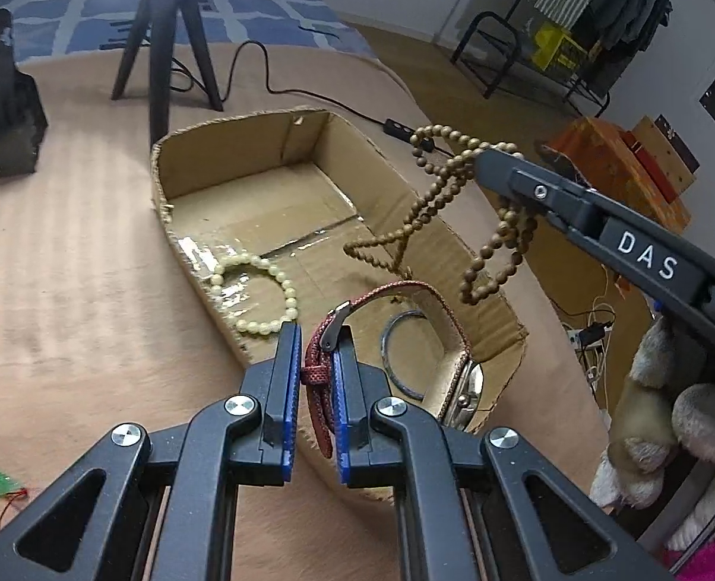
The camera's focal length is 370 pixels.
Euclidean the tripod at (170, 46)–the beige blanket at (15, 283) = 8.5in
distance point (432, 448) to the open cardboard box at (247, 147) = 10.6in
point (95, 187) range from camera = 9.2in
